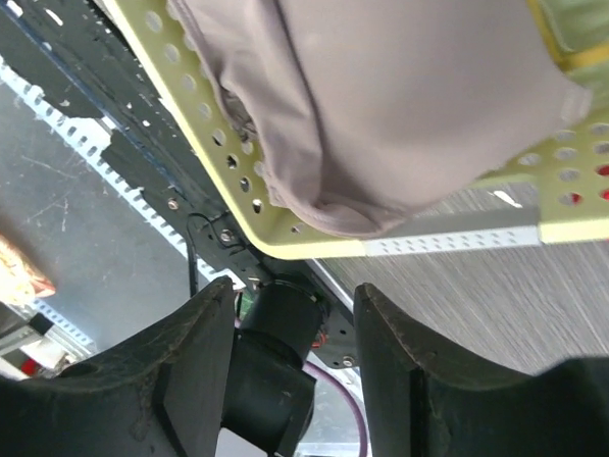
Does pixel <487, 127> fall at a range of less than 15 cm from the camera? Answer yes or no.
No.
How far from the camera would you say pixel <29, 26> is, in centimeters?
31.3 cm.
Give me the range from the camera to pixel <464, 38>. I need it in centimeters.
17.0 cm.
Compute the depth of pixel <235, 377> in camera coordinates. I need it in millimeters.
283 mm.
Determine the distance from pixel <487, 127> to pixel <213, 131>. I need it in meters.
0.129 m.
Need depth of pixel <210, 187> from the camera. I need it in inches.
14.0 in.
